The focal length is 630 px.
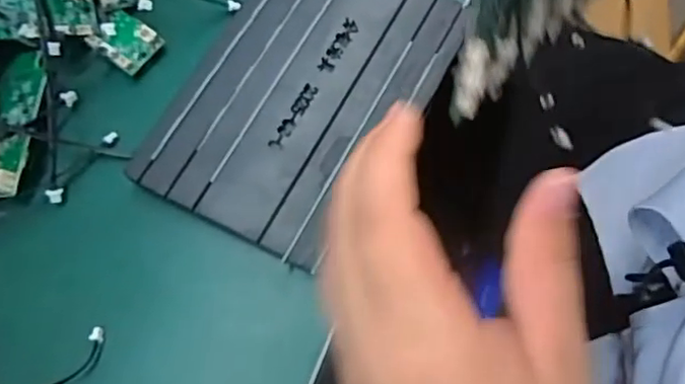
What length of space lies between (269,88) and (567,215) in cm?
15.7

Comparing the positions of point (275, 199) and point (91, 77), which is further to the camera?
point (91, 77)

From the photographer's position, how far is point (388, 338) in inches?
7.05

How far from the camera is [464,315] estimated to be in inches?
7.06

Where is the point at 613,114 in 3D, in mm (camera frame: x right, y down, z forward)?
(227, -65, 507)

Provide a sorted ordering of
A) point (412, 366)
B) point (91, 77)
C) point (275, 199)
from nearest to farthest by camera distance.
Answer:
point (412, 366) < point (275, 199) < point (91, 77)

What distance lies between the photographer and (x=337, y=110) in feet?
0.958

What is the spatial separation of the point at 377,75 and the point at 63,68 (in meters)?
0.142

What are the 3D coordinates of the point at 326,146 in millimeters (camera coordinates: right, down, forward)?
(-6, -20, 287)

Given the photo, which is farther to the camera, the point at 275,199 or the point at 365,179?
the point at 275,199

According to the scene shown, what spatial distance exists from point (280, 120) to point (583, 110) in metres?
0.320

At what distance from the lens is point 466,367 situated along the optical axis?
17.5cm

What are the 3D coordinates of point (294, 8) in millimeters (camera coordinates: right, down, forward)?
(-22, -87, 311)

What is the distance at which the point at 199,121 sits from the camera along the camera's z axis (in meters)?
0.293

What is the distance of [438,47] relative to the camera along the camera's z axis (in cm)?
30.1

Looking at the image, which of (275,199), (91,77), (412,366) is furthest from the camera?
(91,77)

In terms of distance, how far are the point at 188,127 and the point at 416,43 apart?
0.364 ft

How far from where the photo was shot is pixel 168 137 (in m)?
0.291

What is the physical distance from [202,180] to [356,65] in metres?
0.087

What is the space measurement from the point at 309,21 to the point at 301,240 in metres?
0.107

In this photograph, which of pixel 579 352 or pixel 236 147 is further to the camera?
pixel 236 147

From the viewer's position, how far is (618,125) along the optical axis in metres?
0.505

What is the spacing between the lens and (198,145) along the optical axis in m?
0.289
